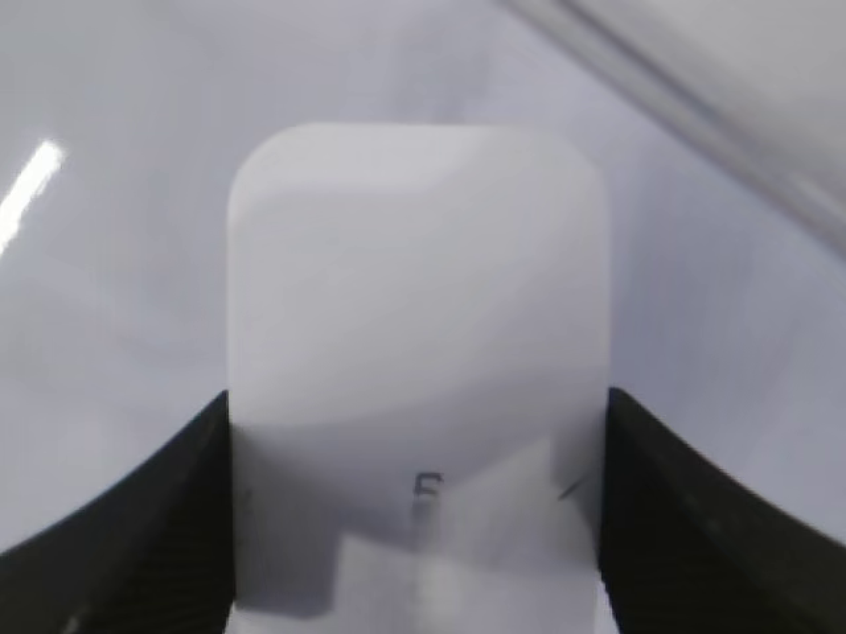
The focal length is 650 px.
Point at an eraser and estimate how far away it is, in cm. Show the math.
Pixel: (417, 358)
Endpoints: (229, 379), (607, 379)
Span in the image = 607 − 229 = 378 px
Actual span ≈ 5.9 cm
Depth = focal length × actual span ÷ span in the image = 650 × 5.9 ÷ 378 = 10.1 cm
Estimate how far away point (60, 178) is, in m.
0.20
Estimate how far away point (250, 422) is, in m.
0.10
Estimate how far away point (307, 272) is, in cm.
9.8
